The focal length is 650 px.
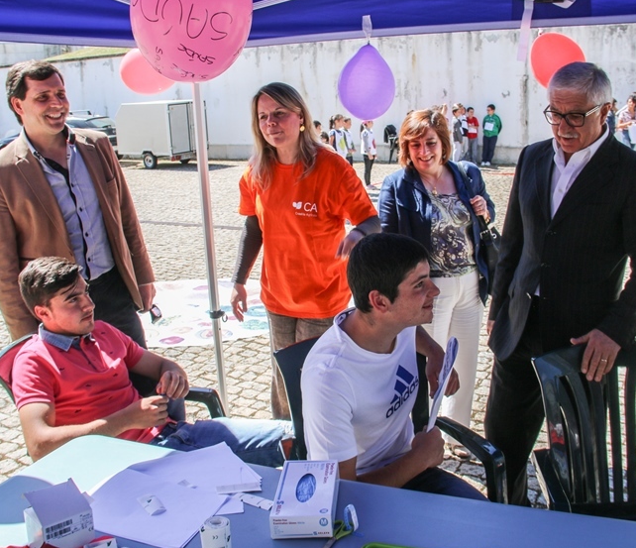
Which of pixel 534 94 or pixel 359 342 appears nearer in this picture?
pixel 359 342

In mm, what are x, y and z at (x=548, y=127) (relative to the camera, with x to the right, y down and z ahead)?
(6304, -4012, 17995)

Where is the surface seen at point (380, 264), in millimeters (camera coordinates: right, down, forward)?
(201, -32, 2096)

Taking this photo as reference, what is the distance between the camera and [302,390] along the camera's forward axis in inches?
80.4

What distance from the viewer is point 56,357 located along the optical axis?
8.26 feet

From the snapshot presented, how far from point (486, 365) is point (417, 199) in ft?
6.63

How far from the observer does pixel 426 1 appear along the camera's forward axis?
3.60 meters

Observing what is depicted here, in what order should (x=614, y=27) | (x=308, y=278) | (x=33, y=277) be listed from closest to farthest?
(x=33, y=277) < (x=308, y=278) < (x=614, y=27)

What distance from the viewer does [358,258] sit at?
215 centimetres

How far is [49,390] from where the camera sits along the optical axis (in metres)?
2.44

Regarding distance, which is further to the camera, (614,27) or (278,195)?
(614,27)

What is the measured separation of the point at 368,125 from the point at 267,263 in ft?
36.4

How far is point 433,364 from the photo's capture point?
2.42 meters

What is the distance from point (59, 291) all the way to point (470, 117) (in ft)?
58.0

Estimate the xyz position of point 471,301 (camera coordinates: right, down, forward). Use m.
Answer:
(0.79, 0.14, 3.39)

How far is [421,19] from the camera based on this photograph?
3.91 metres

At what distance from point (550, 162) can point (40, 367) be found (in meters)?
2.13

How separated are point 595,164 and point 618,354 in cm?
70

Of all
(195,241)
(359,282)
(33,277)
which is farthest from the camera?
(195,241)

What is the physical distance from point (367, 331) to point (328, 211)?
1199 millimetres

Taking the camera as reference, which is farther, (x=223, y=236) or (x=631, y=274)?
(x=223, y=236)

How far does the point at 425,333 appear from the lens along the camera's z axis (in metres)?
2.56

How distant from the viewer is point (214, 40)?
106 inches
